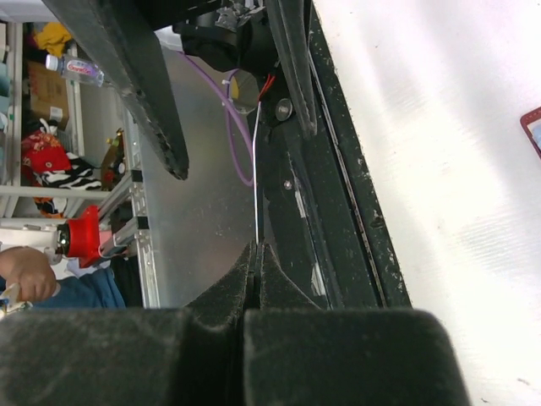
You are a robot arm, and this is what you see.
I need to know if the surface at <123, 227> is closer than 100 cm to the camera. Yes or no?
Yes.
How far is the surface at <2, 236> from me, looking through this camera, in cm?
82.9 cm.
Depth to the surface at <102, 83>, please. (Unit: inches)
33.1 in.
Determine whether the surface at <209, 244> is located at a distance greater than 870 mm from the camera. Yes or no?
No.
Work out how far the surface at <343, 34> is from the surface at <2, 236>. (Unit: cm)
92.9 cm.
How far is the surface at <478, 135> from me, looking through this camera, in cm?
28.1 cm.
